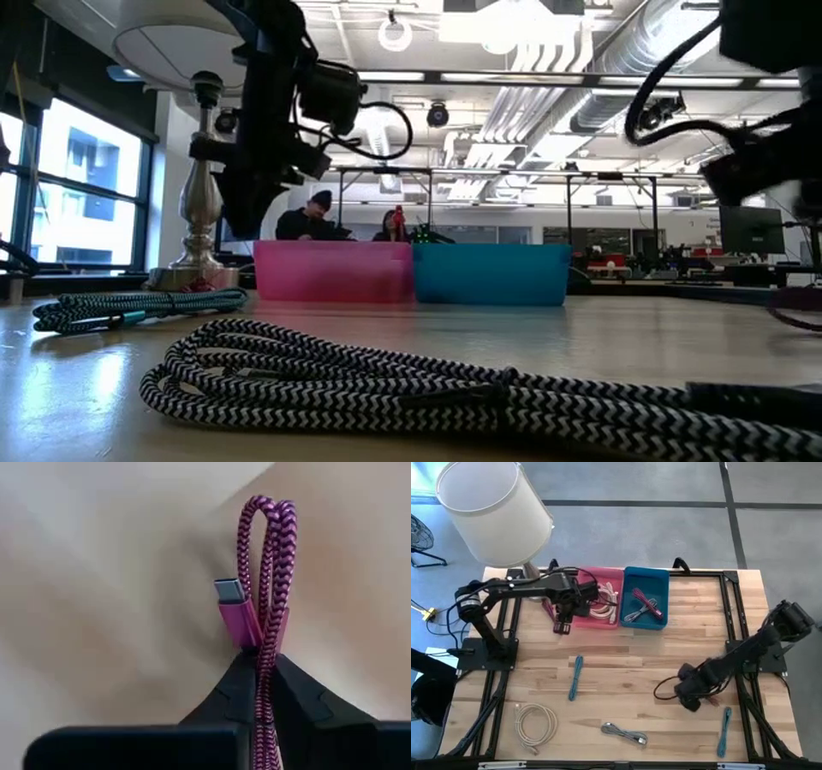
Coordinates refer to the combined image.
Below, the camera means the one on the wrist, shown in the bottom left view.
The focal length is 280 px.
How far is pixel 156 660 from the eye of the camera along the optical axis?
0.384 ft

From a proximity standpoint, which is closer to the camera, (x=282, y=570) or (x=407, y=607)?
(x=282, y=570)

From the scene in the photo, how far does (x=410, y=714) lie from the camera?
5.12 inches

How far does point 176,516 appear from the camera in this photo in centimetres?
9.7

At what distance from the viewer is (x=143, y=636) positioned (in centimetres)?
11.3

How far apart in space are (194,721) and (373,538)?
0.094 meters

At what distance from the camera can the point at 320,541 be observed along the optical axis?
10.0 centimetres

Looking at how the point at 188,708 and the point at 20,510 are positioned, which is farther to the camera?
the point at 188,708

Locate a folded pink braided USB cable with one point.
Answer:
(266, 557)

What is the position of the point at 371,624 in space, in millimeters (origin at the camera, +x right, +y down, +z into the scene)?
(72, 4, 113)

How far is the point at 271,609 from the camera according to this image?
0.295 ft

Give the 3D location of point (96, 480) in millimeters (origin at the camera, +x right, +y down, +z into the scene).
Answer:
(-35, -44, 94)

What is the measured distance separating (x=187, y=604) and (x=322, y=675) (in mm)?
69

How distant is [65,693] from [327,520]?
0.125m

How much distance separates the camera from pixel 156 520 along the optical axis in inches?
3.85

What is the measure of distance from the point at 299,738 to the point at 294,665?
3.0 cm

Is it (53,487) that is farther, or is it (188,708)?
(188,708)

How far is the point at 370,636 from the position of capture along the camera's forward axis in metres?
0.114
